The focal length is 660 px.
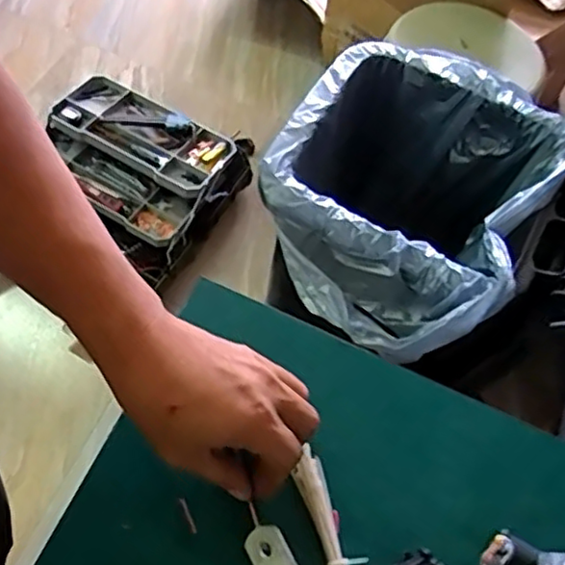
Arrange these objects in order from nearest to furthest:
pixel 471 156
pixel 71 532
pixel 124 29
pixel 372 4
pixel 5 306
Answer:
pixel 71 532
pixel 471 156
pixel 5 306
pixel 372 4
pixel 124 29

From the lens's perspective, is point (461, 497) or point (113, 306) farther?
point (461, 497)

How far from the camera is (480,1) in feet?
4.10

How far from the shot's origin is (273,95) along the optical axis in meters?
1.70

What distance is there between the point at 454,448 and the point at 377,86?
2.604 ft

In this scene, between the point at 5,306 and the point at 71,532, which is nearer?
the point at 71,532

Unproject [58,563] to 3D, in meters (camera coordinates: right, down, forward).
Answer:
(-0.129, 0.161, 0.366)

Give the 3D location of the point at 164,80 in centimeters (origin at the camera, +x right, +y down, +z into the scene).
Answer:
(-32.0, -53.9, 171.4)

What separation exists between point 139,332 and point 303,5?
1564mm

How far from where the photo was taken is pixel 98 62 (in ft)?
5.67

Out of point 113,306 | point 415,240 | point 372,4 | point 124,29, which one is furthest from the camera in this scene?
point 124,29

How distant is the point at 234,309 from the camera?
47.3 centimetres

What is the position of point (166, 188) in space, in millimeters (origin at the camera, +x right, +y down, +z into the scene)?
(-242, -193, 1319)

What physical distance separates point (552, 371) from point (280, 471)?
3.217ft

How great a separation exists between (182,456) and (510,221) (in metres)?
0.71

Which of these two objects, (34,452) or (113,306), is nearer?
(113,306)

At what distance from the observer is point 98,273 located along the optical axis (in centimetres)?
34.0

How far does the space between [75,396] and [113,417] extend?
8.5 cm

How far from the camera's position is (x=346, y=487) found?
0.42 m

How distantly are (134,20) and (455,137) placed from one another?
3.828ft

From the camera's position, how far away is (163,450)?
0.36 metres

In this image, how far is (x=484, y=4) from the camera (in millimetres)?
1261

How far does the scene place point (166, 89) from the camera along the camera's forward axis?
67.10 inches
